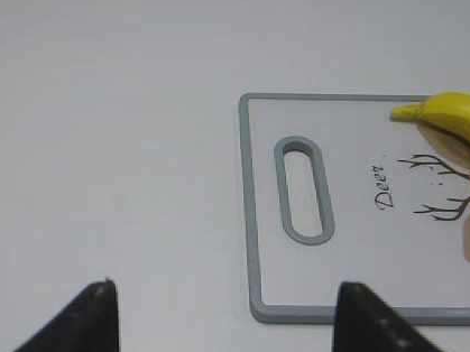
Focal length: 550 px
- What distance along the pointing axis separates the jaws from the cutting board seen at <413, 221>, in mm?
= 287
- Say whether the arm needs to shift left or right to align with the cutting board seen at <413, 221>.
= right
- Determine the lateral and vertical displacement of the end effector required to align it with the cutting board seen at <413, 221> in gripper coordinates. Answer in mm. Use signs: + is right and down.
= 148, 109
